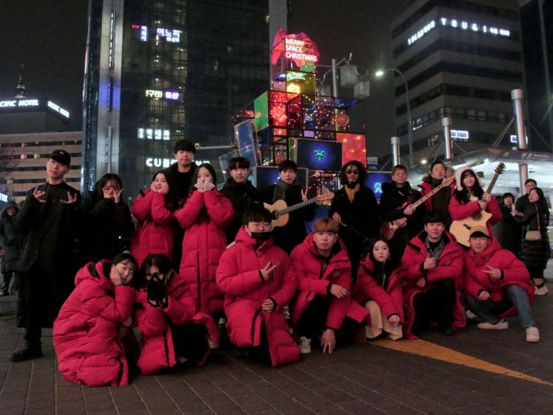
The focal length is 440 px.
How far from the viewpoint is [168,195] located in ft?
16.8

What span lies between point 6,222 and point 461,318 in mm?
8168

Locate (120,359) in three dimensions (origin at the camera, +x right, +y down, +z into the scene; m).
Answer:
(-1.38, 1.34, 3.91)

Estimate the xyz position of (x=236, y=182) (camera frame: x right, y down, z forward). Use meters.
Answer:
(-0.50, -0.31, 5.56)

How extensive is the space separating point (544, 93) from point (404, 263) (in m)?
74.5

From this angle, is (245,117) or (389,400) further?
(245,117)

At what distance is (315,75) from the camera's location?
1472 cm

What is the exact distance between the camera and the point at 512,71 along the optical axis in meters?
69.4

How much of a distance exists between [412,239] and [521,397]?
275 cm

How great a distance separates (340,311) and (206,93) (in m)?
65.3

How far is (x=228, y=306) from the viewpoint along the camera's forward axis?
4470mm

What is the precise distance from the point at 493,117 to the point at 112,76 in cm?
5663

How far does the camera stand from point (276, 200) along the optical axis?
5.88 meters

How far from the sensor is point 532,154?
15070 millimetres

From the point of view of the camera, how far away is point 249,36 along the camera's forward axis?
70.9 m

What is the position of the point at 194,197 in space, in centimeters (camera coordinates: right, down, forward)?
(-89, -11, 477)

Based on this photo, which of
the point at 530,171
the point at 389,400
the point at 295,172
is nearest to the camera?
the point at 389,400

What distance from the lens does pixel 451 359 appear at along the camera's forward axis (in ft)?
14.0

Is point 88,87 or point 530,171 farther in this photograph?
point 88,87

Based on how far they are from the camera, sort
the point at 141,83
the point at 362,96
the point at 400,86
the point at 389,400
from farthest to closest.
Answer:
the point at 400,86 → the point at 141,83 → the point at 362,96 → the point at 389,400

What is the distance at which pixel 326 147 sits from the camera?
10685 mm

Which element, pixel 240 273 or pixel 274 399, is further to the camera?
pixel 240 273

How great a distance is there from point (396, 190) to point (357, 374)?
124 inches
